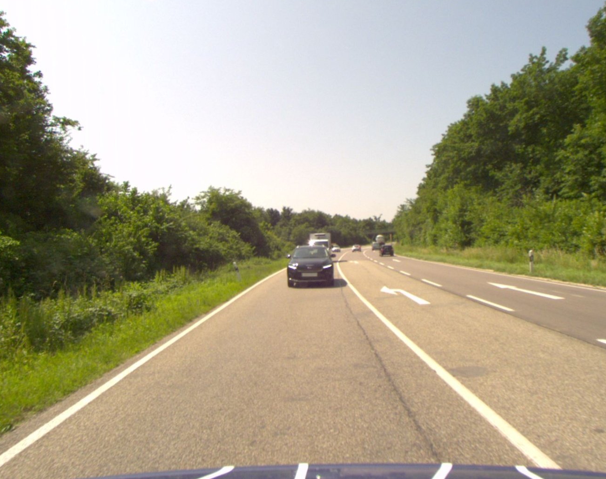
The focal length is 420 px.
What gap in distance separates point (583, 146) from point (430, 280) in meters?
26.5

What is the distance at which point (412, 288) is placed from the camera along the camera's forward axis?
15827 millimetres

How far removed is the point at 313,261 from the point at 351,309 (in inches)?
228

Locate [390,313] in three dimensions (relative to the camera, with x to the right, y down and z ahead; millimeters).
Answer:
(2155, 1837, 10373)

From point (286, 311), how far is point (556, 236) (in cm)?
2138

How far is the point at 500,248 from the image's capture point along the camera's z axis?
29.5 meters

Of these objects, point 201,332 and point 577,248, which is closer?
point 201,332

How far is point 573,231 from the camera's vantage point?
23.3 m

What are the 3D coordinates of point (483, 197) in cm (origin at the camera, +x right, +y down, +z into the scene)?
(2124, -480, 4979)

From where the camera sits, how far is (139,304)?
11600 millimetres

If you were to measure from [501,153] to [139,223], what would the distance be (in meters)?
53.4

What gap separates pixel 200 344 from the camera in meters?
7.78

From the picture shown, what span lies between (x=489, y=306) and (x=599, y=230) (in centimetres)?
1470

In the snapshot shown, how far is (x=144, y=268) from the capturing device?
61.9 feet

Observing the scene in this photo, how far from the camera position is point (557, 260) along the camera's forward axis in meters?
19.9

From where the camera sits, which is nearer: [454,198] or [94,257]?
[94,257]

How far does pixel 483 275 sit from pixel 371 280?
5.37 m

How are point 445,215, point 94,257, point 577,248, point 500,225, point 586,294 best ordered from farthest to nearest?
1. point 445,215
2. point 500,225
3. point 577,248
4. point 94,257
5. point 586,294

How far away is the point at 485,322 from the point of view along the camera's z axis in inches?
346

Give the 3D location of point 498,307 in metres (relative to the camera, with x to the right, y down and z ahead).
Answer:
(4.99, 1.74, 10.74)

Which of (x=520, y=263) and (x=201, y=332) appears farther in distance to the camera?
(x=520, y=263)

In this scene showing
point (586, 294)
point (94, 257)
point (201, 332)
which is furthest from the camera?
point (94, 257)

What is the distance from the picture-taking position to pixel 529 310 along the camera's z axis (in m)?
10.2
